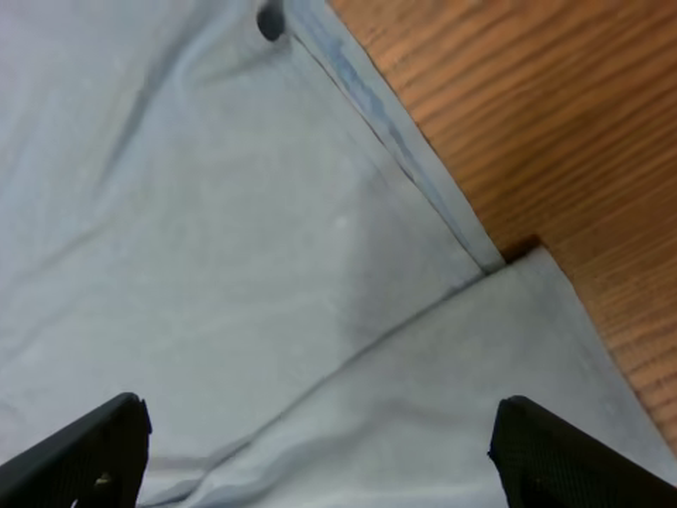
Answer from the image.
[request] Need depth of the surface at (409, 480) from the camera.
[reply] ~255 mm
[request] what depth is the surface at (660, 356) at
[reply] ~209 mm
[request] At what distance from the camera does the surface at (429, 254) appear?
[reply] ~218 mm
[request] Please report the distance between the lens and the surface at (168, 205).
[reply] ~238 mm
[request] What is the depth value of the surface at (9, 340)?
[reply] ~288 mm
